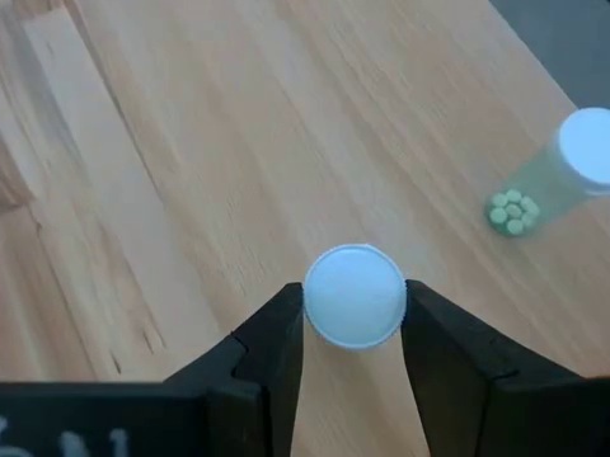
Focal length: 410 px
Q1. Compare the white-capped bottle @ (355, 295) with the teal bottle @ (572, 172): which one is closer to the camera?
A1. the white-capped bottle

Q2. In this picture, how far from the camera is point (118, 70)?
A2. about 20.5 centimeters

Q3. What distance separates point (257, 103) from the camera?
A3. about 19.8 centimeters

